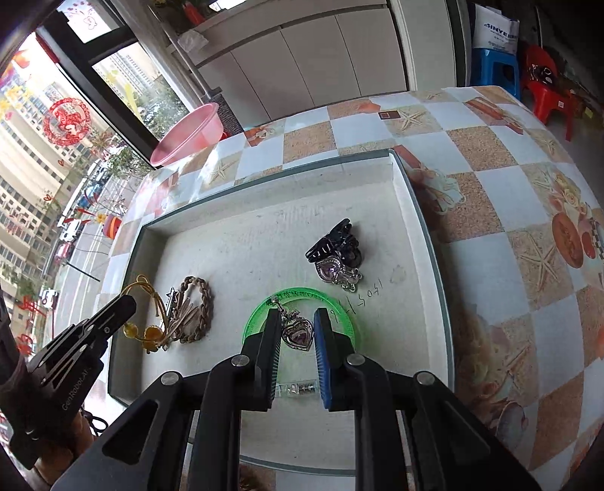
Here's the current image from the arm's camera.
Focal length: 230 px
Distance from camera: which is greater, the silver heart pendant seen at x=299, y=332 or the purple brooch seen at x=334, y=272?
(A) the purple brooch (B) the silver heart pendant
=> A
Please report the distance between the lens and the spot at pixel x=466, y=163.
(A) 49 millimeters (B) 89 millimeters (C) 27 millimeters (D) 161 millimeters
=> D
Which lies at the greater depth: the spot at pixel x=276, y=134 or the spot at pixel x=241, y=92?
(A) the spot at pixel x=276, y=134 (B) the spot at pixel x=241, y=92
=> B
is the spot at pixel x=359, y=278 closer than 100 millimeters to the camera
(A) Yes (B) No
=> B
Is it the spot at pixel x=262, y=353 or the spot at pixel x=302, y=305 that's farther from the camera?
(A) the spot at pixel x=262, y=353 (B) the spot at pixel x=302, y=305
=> B
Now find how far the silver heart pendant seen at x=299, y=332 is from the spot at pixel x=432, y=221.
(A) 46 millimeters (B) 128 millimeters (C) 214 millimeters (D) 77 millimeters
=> B
